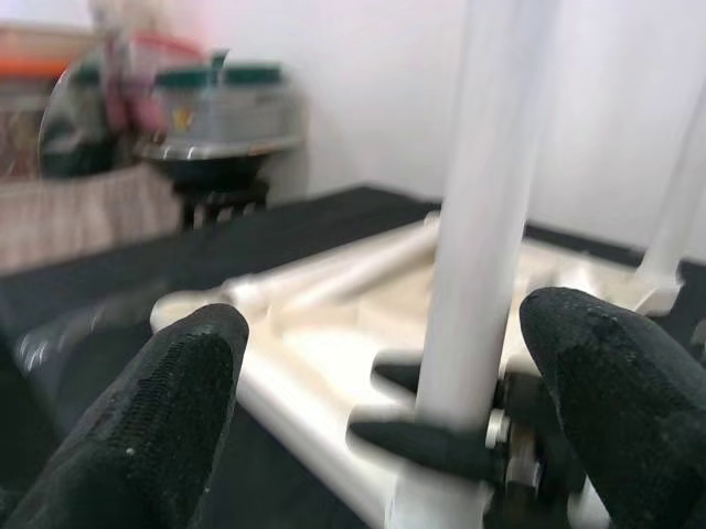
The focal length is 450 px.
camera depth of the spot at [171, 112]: 38.2 in.
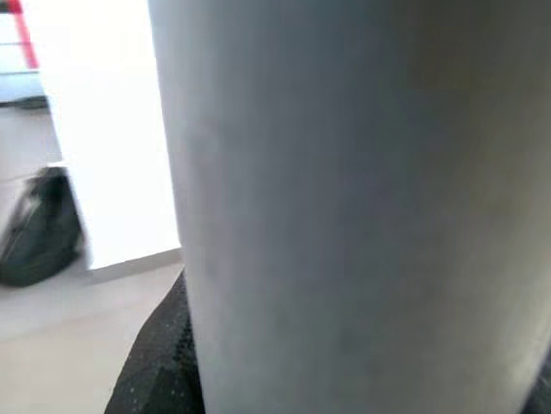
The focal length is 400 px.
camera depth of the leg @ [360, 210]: 1.7 in.
